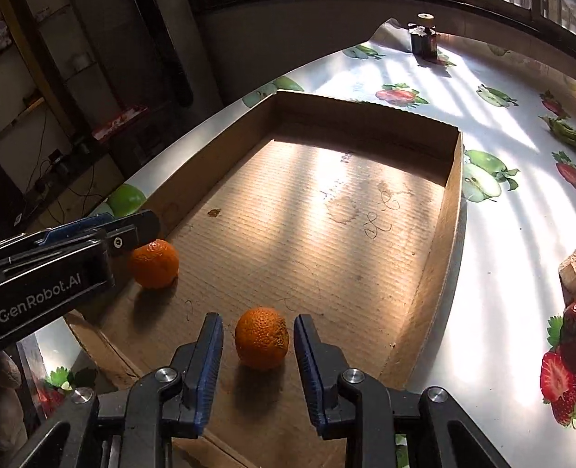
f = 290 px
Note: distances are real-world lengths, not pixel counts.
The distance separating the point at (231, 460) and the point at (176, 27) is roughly 1906mm.
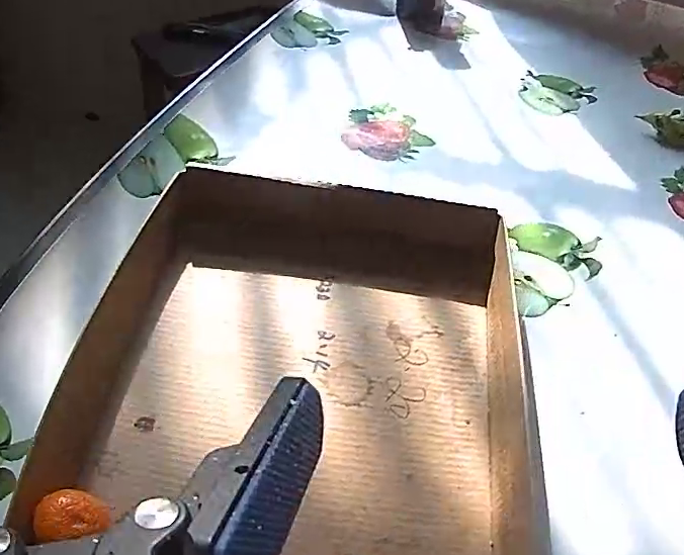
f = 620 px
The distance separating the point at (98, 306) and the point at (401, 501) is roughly 172mm.
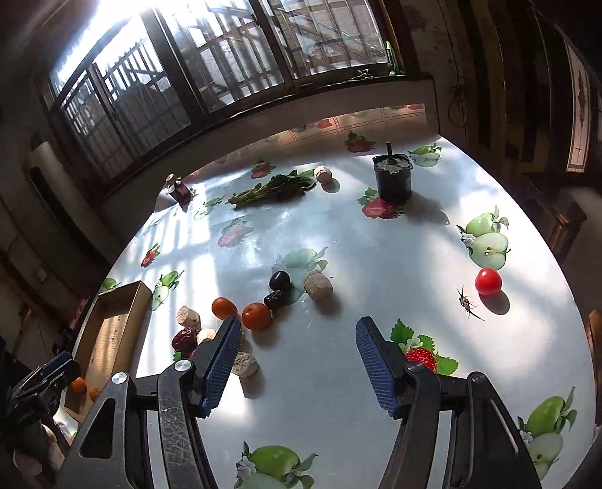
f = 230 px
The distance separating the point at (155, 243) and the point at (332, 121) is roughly 561mm.
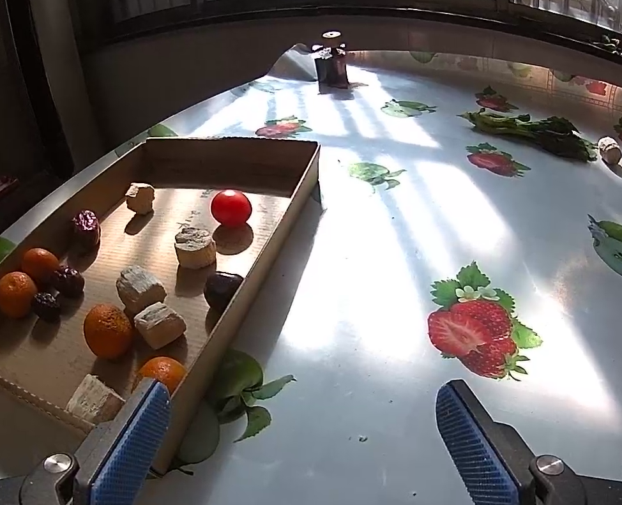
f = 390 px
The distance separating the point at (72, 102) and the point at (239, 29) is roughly 911mm.
